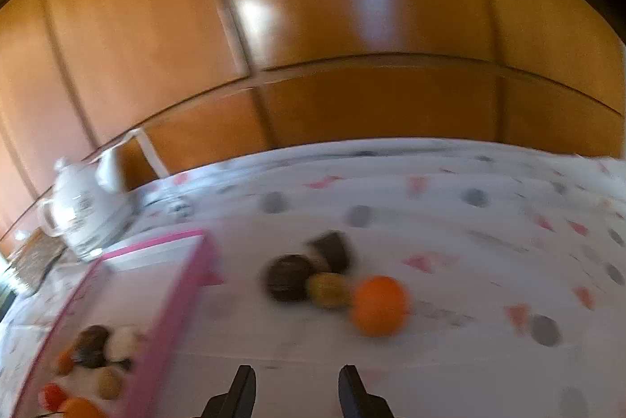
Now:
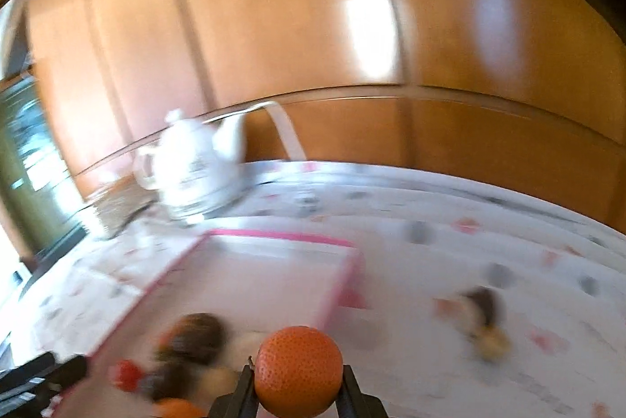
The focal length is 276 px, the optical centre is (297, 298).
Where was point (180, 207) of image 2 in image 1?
[80, 246]
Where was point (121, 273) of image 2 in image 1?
[42, 319]
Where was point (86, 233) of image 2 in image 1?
[15, 295]
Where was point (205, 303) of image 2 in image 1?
[100, 320]
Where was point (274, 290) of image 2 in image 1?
[149, 291]
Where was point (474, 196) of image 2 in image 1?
[340, 156]
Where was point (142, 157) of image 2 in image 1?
[42, 208]
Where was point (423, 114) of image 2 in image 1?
[274, 96]
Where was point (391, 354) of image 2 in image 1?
[246, 316]
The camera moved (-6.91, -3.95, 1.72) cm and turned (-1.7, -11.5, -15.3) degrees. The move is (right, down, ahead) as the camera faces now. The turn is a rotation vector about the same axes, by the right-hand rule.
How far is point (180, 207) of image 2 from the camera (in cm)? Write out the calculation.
Same point in image 1: (80, 246)
Lens distortion: too large to triangulate
Depth ≈ 41.1 cm
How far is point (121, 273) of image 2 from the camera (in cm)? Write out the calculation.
Same point in image 1: (42, 319)
Lens distortion: too large to triangulate
Depth ≈ 36.9 cm
